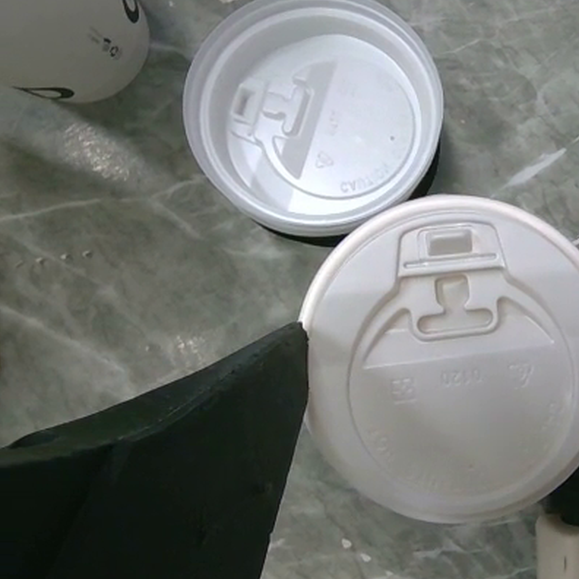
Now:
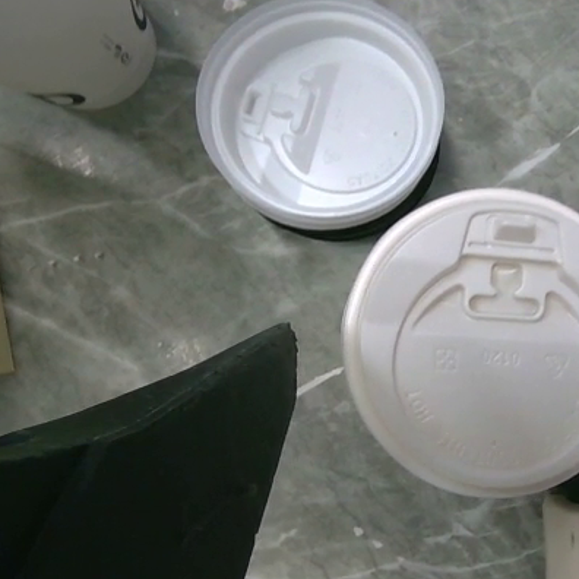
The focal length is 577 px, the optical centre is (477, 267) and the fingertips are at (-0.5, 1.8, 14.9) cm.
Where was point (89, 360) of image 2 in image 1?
[75, 361]
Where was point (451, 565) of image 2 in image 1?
out of view
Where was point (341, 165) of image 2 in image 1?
[334, 170]
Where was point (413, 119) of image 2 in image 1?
[410, 122]
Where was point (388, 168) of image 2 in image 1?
[383, 174]
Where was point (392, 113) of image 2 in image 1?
[389, 116]
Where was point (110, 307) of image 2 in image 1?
[97, 308]
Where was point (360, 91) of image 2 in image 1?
[356, 92]
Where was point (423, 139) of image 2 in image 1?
[420, 144]
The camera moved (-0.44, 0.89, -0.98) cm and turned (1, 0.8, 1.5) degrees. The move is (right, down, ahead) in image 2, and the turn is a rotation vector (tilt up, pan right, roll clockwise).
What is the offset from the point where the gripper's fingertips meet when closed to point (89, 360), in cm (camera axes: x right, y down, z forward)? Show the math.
In image 1: (75, 361)
Lens distortion: small
Without the rotation = (75, 361) rotated by (-1, -0.8, -1.5) degrees = (64, 383)
Parallax in x = 64 - 89 = -25 px
Pixels from centre = 64 - 477 = -413 px
Depth = (focal length * move right - pixels from centre * move ahead) / parallax = (577 * (-0.44) - (-413) * (-0.98)) / (-25) = (-253.88 - 404.74) / (-25) = -658.62 / (-25) = 26.3 cm
Right of the camera ~ -17.9 cm
Down from the camera ~ 4.3 cm
From the fingertips = (right, down, depth) - fingertips = (-17.9, 4.3, 26.3) - (-0.5, 1.8, 14.9) = (-17.4, 2.5, 11.4) cm
Would closing now pinch that exact spot? no
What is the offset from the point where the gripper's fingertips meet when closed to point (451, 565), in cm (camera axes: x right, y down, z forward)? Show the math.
In image 1: out of view, so can't triangulate
Estimated depth ~ 26.7 cm
Right of the camera = (x - centre x) * depth / focal length = (451 - 477) * 26.7 / 577 = -1.2 cm
Down from the camera = (y - centre y) * depth / focal length = (565 - 267) * 26.7 / 577 = 13.8 cm
From the fingertips = (right, down, depth) - fingertips = (-1.2, 13.8, 26.7) - (-0.5, 1.8, 14.9) = (-0.7, 12.0, 11.8) cm
Would closing now pinch that exact spot? no
